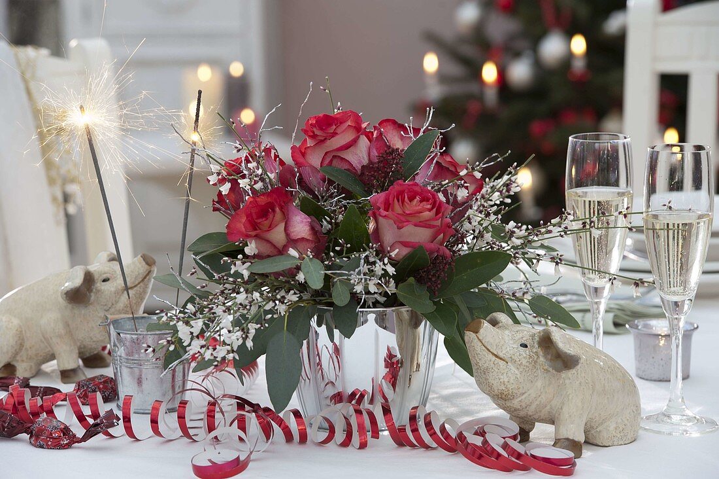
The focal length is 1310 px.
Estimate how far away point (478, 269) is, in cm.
98.9
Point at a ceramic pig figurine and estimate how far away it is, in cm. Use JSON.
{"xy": [553, 383], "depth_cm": 97.4}
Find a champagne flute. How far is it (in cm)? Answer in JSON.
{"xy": [598, 213], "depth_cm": 109.8}
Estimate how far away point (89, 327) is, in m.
1.154
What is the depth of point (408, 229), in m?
0.953
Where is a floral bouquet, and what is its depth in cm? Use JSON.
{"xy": [352, 244], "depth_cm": 98.8}
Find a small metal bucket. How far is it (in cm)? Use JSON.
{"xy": [143, 364], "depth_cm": 105.5}
